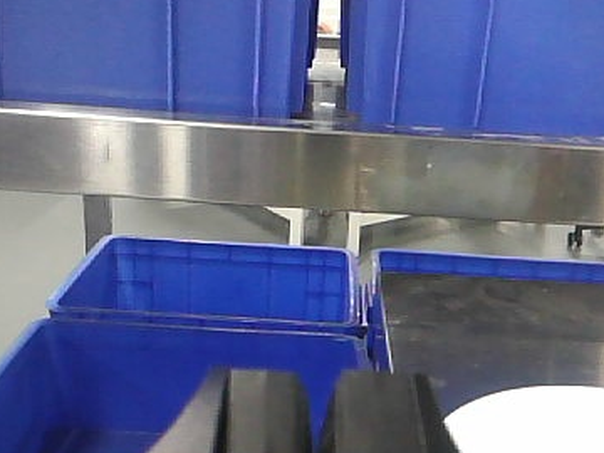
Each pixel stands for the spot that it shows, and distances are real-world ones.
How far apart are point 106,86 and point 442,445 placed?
0.57 m

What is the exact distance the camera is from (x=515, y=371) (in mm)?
507

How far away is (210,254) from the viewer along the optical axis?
1.44 m

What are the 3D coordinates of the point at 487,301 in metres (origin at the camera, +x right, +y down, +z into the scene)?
(0.140, 0.056, 0.628)

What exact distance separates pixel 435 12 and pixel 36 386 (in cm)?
79.6

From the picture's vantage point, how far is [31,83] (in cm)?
62.5

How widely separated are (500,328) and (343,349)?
65.1 cm

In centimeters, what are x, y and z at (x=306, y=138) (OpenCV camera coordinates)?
(0.3, -6.2, 58.7)

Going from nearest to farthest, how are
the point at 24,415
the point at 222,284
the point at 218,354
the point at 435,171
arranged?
1. the point at 435,171
2. the point at 24,415
3. the point at 218,354
4. the point at 222,284

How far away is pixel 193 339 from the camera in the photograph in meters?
1.20

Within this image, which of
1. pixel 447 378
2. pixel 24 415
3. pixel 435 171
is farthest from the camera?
pixel 24 415

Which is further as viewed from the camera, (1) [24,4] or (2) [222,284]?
(2) [222,284]

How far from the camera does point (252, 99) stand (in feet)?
2.06

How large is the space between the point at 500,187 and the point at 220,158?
200mm

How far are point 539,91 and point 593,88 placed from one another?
0.04m

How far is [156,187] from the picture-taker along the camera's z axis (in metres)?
0.60

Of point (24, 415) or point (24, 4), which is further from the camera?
point (24, 415)

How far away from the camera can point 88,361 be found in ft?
3.98

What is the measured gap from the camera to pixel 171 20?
1.989 feet

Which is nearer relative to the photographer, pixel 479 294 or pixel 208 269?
pixel 479 294

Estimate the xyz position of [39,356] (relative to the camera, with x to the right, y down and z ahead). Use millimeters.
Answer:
(-368, 183, 1168)

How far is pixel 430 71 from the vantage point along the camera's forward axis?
0.64 m

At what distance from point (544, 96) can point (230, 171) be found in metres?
0.25
